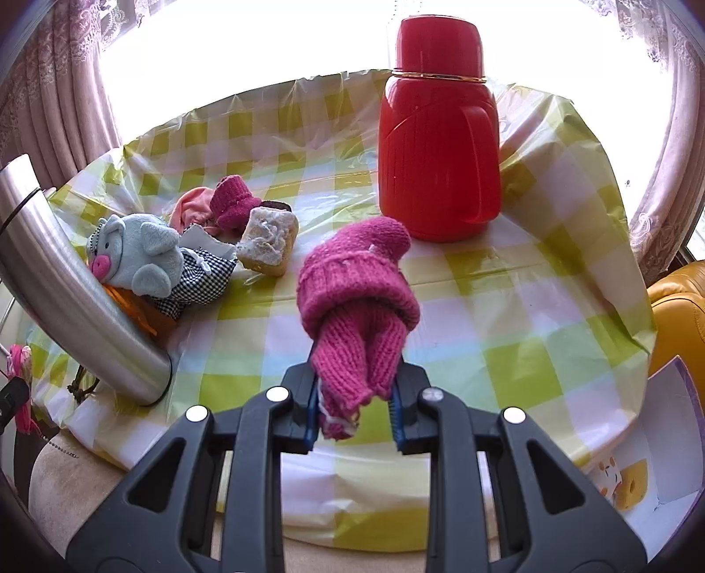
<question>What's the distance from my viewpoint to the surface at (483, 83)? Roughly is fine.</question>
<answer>18 cm.</answer>
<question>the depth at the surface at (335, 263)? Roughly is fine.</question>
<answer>10 cm.</answer>
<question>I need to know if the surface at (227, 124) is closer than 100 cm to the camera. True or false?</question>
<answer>True.</answer>
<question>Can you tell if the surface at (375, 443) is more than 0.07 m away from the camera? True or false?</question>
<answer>True.</answer>
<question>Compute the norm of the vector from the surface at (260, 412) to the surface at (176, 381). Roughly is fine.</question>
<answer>18 cm.</answer>
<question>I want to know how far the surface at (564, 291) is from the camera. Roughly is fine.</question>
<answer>20 cm.</answer>
